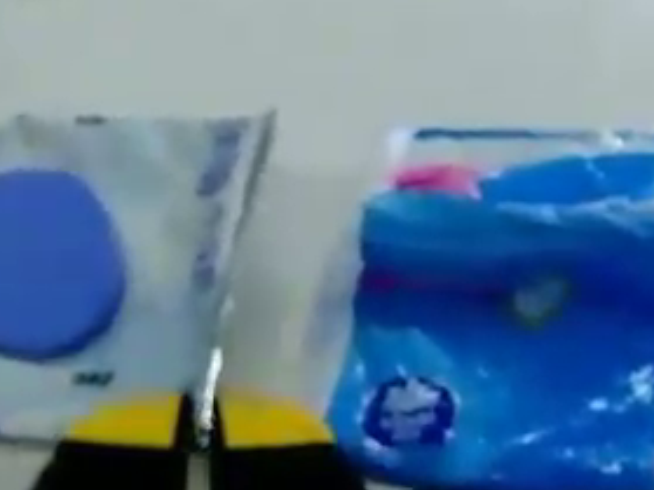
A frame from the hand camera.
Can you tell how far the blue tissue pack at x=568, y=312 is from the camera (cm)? 11.0 centimetres
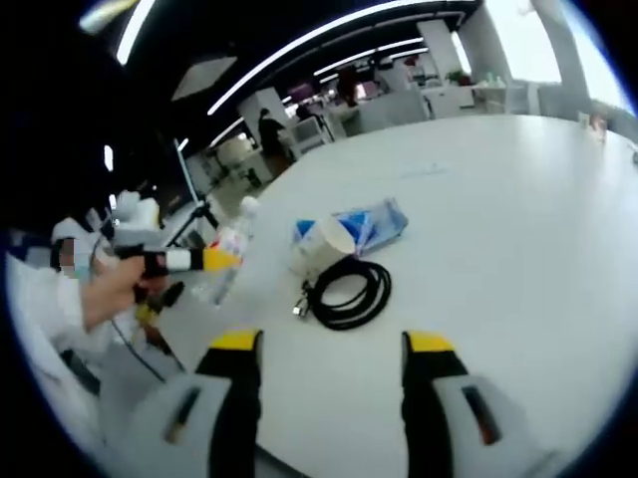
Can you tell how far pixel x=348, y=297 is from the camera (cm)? 27.4 centimetres
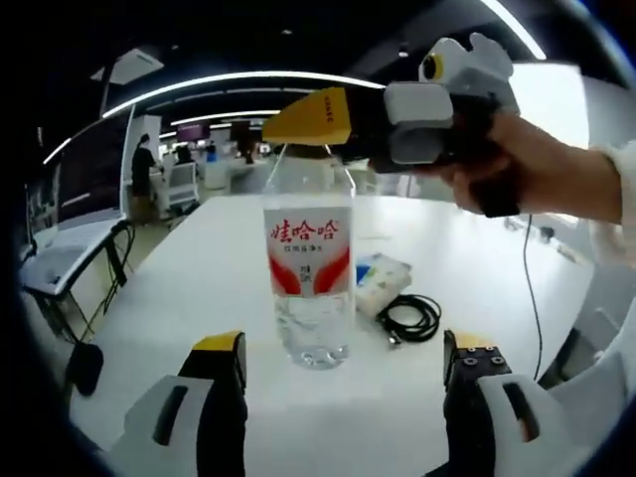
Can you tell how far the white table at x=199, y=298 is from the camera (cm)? 31.3 centimetres
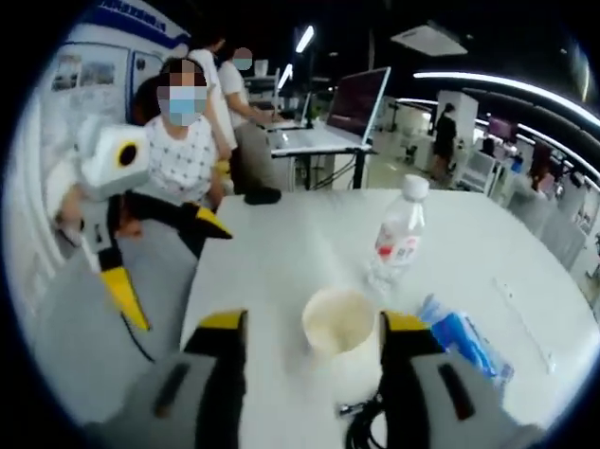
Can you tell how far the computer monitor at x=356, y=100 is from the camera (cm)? 50.4 centimetres
